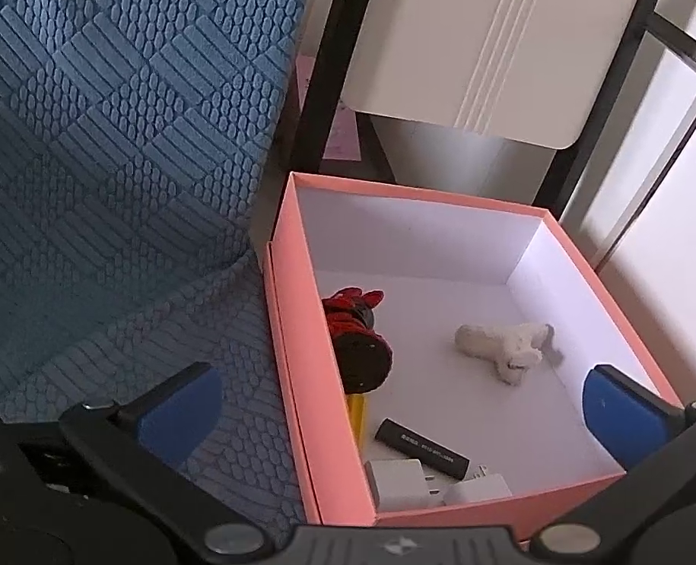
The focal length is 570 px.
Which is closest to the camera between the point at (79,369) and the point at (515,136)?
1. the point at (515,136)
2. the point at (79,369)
2.
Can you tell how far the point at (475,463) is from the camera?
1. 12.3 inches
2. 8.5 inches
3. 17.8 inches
3.
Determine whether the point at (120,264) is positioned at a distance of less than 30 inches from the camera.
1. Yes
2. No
1.
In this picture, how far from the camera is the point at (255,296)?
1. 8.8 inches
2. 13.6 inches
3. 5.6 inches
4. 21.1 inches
4.
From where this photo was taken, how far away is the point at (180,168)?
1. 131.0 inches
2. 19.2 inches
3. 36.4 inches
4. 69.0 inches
2.
